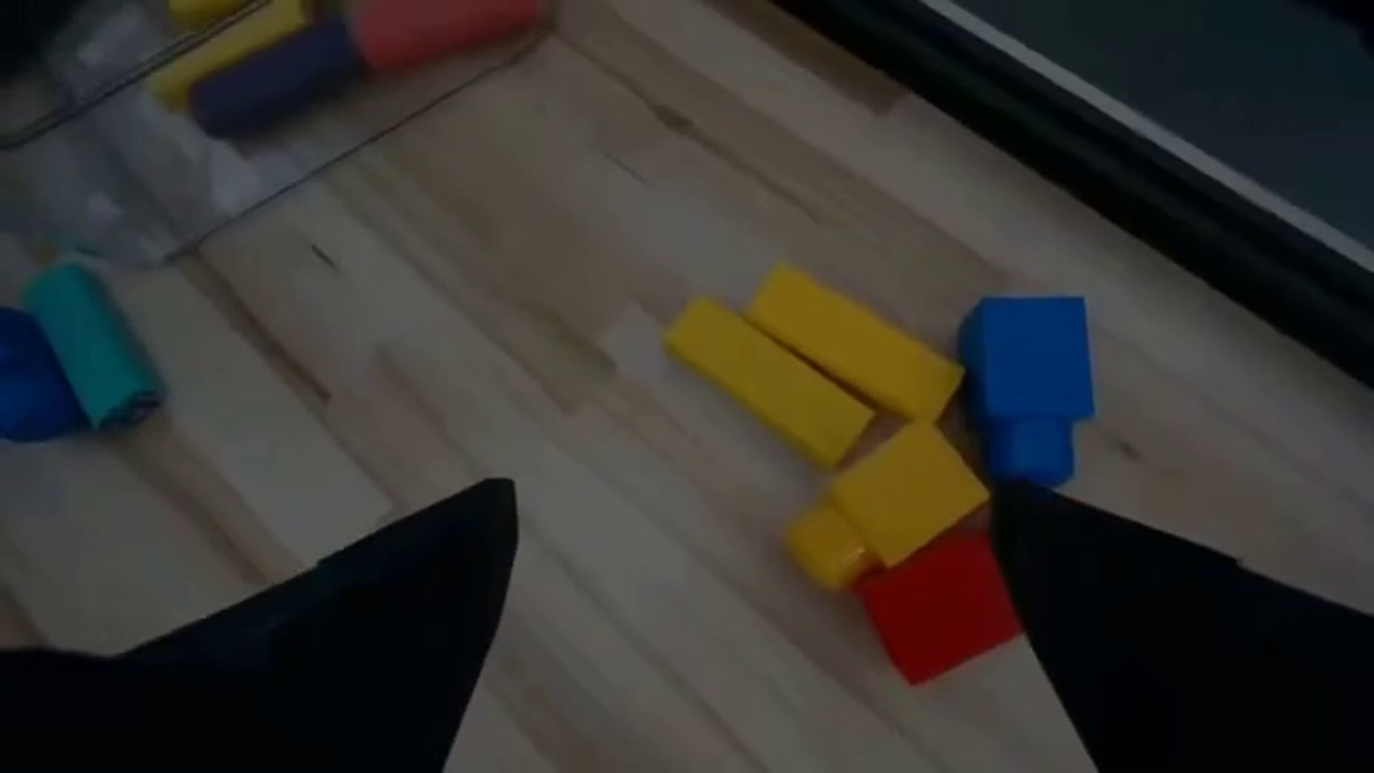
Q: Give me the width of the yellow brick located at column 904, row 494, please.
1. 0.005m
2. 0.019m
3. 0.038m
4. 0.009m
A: 3
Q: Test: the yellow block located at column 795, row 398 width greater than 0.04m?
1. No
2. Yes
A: 1
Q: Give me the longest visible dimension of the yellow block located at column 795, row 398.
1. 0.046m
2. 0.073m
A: 2
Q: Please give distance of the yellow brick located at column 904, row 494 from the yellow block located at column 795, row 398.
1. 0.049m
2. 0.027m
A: 1
